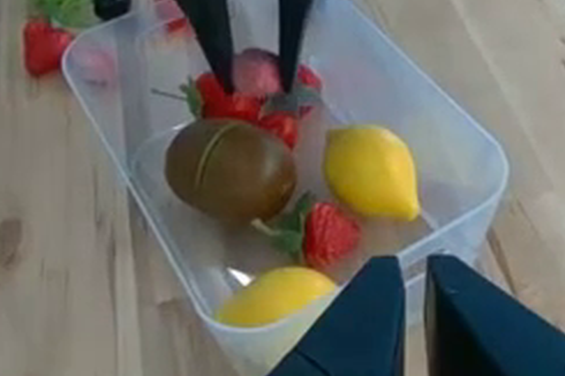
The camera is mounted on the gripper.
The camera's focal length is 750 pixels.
[request] To stop the brown oval toy from being pushed sideways into the strawberry near (317, 234), which side of the brown oval toy should a stopper go on, right or left, as the camera sees it?
[reply] right
[request] Using column numbers that increase to the right, is the column of the strawberry near (317, 234) the smaller number compared with the brown oval toy?
[reply] no
